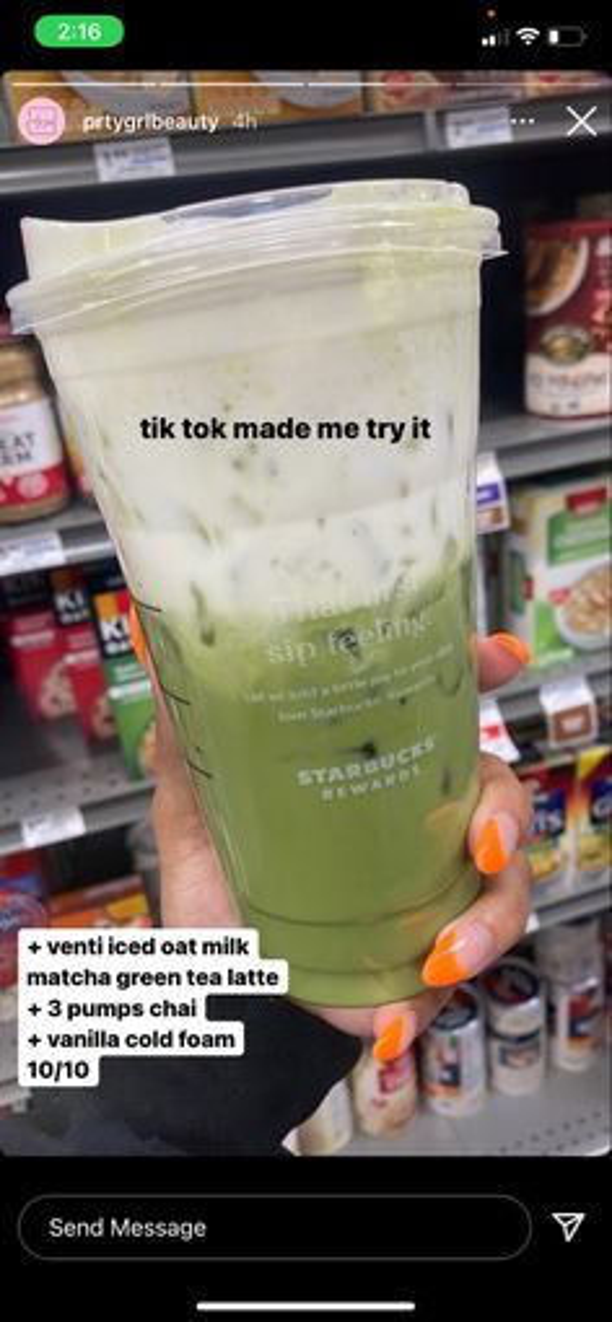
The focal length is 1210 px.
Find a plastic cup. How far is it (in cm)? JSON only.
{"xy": [299, 540], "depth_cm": 25.6}
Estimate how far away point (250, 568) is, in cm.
25.9
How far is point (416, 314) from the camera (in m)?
0.251
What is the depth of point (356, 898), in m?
0.300
